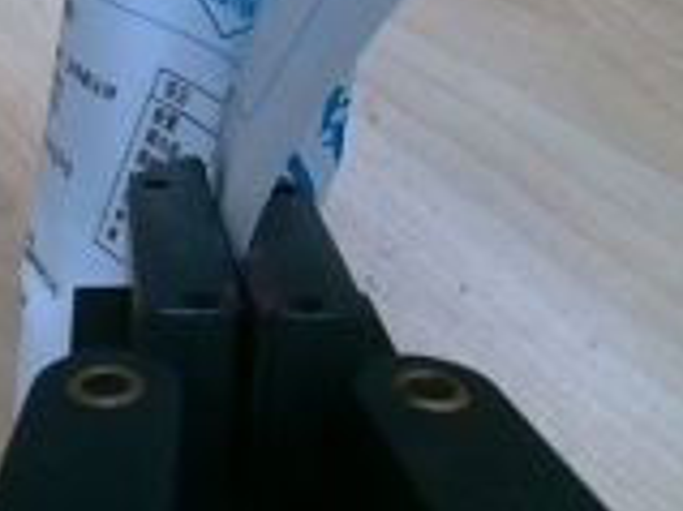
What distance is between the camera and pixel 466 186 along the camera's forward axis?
9.42 inches

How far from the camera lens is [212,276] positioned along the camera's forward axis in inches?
3.41

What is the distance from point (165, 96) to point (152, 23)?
1.1cm

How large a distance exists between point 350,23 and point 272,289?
2.8 centimetres

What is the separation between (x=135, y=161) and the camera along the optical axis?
0.135 meters

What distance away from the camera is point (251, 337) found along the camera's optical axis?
8.4cm

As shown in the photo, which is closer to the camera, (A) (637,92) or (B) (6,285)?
(B) (6,285)

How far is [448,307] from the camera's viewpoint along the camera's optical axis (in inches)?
9.12

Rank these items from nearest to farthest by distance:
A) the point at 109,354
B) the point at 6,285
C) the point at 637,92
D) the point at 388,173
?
1. the point at 109,354
2. the point at 6,285
3. the point at 388,173
4. the point at 637,92

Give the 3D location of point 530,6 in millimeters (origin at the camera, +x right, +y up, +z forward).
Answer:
(47, 65, 255)

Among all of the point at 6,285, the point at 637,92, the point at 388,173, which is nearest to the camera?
the point at 6,285

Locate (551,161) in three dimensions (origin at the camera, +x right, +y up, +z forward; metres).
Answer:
(0.050, 0.024, 0.247)

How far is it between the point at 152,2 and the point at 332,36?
0.123 ft

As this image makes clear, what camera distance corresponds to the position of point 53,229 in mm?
150

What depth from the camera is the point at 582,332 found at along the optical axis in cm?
23.9

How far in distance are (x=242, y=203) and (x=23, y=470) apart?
0.158 ft

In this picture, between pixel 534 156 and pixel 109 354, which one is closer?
pixel 109 354

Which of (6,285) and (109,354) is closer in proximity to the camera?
(109,354)

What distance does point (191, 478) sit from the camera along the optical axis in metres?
0.081

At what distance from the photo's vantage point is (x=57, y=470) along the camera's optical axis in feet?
0.202

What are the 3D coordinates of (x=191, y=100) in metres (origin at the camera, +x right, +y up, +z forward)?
(-0.021, 0.021, 0.127)

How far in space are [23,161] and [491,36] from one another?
123 millimetres
